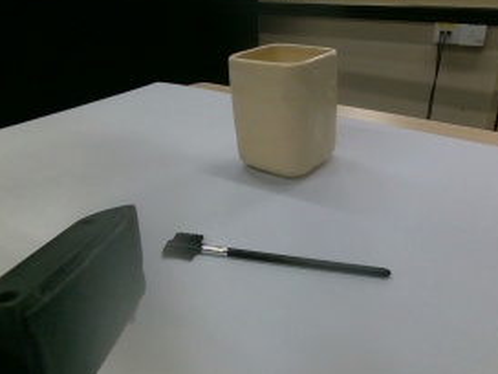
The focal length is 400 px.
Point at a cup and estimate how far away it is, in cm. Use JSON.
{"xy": [281, 74], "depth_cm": 33.2}
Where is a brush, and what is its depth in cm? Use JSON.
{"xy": [185, 244], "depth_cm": 29.6}
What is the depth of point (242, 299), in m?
0.25
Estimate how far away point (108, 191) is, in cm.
37.7
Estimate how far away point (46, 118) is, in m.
0.57
